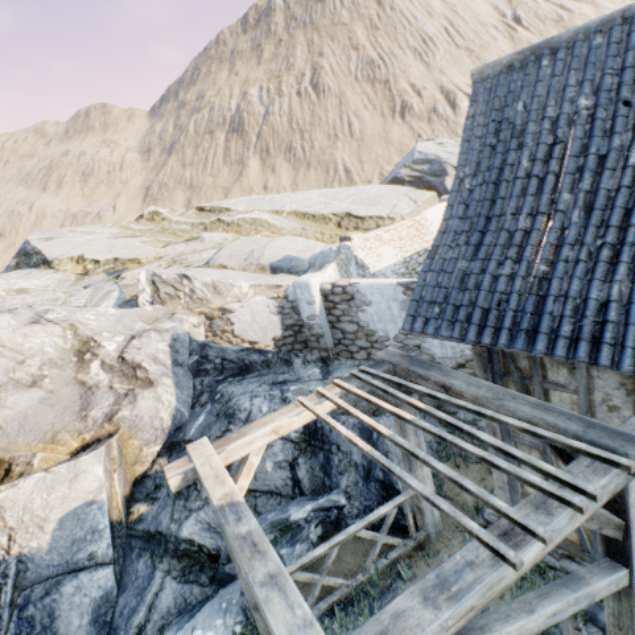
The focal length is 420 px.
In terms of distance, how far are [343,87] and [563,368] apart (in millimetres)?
64909

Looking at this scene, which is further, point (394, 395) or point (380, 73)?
point (380, 73)

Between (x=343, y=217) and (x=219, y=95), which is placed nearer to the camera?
(x=343, y=217)

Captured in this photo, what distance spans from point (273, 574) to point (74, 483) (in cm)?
541

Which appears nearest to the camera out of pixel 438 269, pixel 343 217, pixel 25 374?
pixel 438 269

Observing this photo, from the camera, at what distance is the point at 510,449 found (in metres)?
3.65

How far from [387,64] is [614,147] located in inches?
2579

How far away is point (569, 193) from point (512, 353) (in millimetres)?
1866

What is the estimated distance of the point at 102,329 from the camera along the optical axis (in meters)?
9.68

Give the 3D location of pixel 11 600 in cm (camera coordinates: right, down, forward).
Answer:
(-452, 414, 612)

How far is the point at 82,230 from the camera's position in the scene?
63.1 ft

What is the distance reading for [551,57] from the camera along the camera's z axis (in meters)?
5.31

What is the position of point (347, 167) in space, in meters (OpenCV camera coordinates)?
(3.62, -18.66, 51.68)

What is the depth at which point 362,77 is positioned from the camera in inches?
2367

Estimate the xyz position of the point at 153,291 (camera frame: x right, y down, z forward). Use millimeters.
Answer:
(-4786, -788, 12000)

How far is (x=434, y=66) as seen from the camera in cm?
5813

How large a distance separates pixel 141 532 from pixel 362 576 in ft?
11.9

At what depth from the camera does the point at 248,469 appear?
16.4 feet

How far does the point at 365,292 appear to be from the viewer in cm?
1012

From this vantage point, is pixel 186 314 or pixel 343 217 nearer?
pixel 186 314

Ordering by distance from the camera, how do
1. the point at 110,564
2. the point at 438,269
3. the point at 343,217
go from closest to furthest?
the point at 438,269, the point at 110,564, the point at 343,217

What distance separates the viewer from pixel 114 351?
9.30 meters

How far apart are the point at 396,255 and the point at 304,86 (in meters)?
55.5
